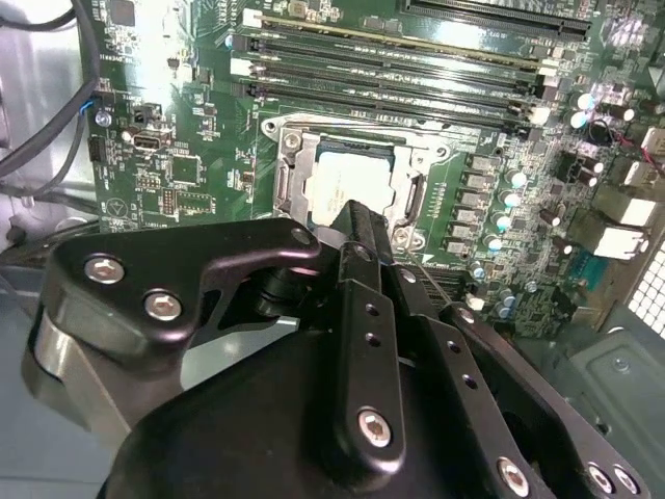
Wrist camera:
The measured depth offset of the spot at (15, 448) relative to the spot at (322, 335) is 8.3 centimetres.
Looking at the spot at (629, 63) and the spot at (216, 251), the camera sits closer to the spot at (216, 251).
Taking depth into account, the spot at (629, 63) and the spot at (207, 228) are 23.7 centimetres apart.
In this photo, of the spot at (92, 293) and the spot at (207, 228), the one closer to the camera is the spot at (92, 293).
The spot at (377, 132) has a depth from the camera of 22.5 centimetres.
